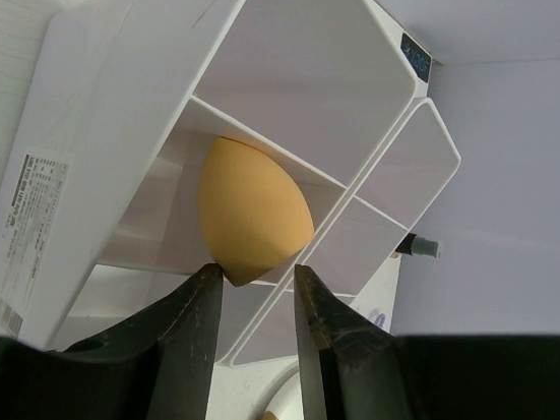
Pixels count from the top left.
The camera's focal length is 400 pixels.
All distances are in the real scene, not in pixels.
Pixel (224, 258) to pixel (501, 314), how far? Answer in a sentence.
The actual distance between pixel (224, 258) and pixel (501, 314) is close to 568 mm.
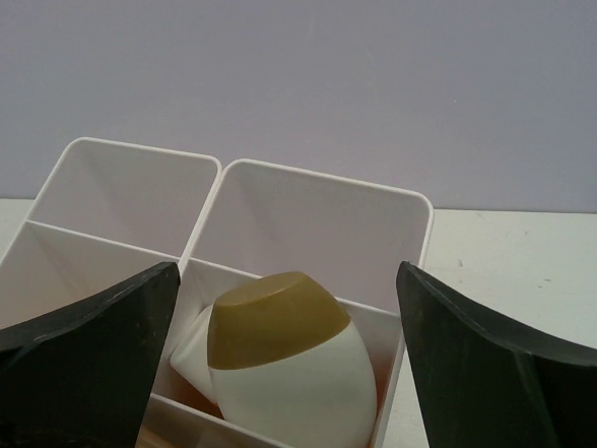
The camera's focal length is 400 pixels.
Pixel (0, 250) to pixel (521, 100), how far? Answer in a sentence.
The actual distance between pixel (0, 250) and pixel (521, 100) is close to 453 mm.
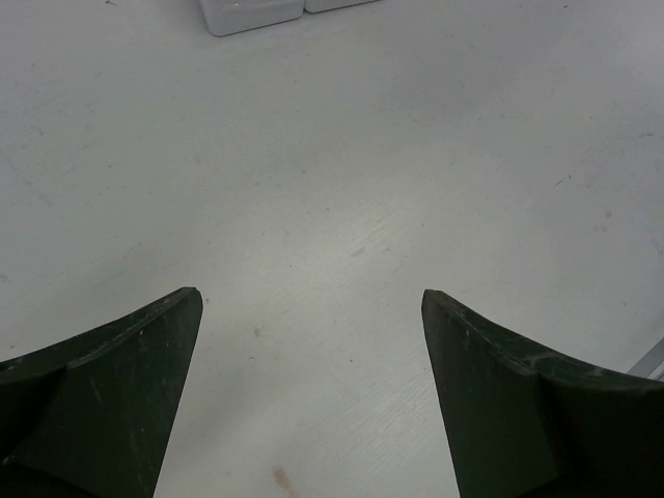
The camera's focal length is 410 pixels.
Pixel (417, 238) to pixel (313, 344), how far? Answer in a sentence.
The actual distance between pixel (417, 238) and pixel (313, 344) is close to 124 mm.
